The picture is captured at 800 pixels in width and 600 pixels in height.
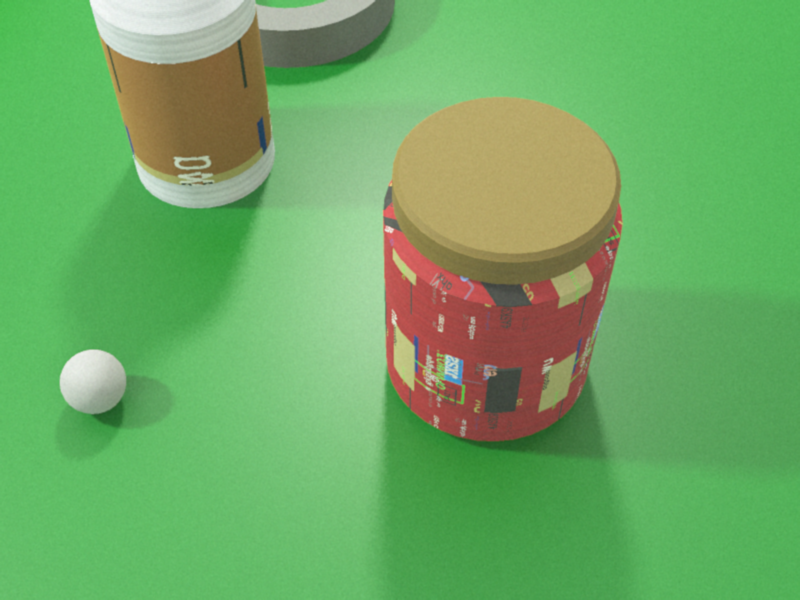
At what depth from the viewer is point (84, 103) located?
0.541 meters

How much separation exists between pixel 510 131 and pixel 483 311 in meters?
0.065

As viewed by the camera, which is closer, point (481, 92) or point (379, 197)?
point (379, 197)

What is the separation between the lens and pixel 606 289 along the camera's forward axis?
37.8 cm

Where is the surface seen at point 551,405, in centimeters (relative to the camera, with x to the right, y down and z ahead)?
(5.7, 4.0, 40.5)

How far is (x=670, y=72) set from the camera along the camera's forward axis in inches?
21.83

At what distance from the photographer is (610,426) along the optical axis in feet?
1.395

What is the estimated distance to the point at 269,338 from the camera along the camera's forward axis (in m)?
0.452

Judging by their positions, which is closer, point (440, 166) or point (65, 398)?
point (440, 166)

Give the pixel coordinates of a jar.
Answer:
(497, 264)

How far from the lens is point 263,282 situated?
47.0 cm

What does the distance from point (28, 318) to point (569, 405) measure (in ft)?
0.759

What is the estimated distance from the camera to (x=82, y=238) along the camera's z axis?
48.6 cm

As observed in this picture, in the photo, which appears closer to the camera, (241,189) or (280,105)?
(241,189)

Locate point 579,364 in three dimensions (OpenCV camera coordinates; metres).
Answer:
(0.067, 0.024, 0.398)

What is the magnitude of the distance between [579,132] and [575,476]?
0.133 m

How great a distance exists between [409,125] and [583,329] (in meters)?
0.192

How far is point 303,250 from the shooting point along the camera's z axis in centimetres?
48.1
